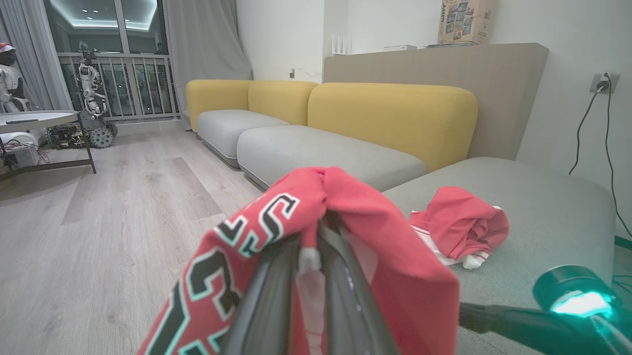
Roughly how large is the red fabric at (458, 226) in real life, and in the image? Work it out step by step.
Actual size ≈ 12.3 cm
Edge pixels: (438, 248), (482, 201)
Size in the image = √((482 - 438)² + (248 - 201)²) = 64 px
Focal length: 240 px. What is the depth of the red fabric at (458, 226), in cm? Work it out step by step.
Depth = focal length · actual size / size in the image = 240 · 12.3 / 64 = 46.1 cm
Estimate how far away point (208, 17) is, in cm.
298.5
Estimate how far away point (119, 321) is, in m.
0.691
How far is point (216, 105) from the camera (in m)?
2.626
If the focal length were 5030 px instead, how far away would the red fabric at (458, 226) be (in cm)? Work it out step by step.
Depth = focal length · actual size / size in the image = 5030 · 12.3 / 64 = 966.7 cm
